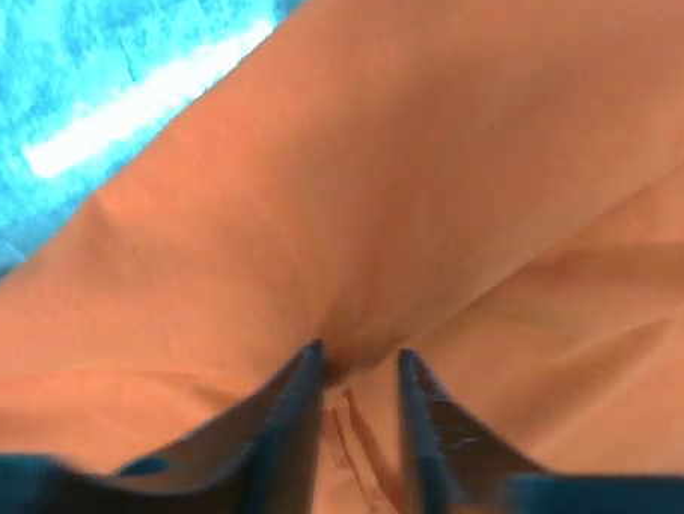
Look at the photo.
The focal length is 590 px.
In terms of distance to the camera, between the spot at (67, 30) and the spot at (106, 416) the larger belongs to the spot at (106, 416).
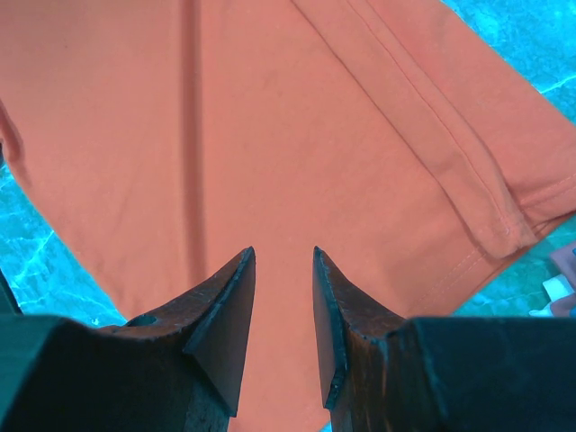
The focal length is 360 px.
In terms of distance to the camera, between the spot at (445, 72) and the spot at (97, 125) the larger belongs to the spot at (97, 125).
